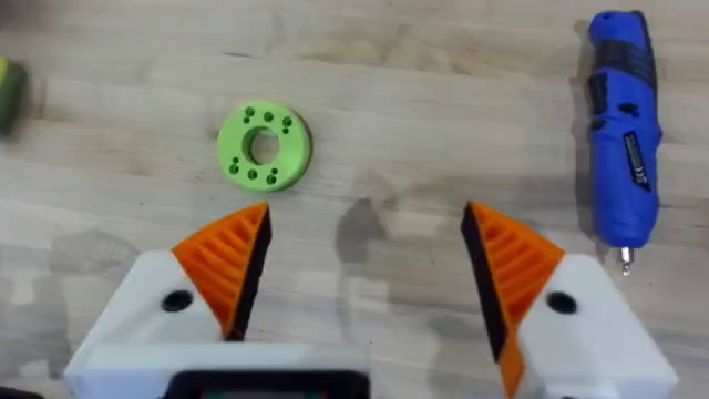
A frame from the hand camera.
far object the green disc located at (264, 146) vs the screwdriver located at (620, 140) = green disc
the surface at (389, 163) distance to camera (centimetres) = 39.4
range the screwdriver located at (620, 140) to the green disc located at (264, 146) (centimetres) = 31.9
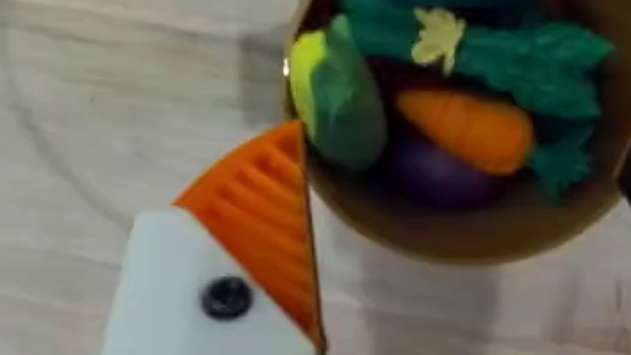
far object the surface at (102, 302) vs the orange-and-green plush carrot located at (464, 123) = surface at (102, 302)
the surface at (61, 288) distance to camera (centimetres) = 36.6
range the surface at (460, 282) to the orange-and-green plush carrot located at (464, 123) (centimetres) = 14.0
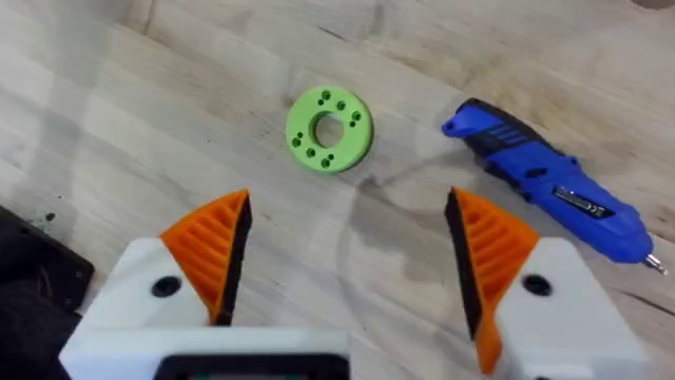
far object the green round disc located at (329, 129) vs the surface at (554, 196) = green round disc located at (329, 129)
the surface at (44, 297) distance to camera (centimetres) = 49.5
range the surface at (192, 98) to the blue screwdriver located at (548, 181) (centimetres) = 38.3
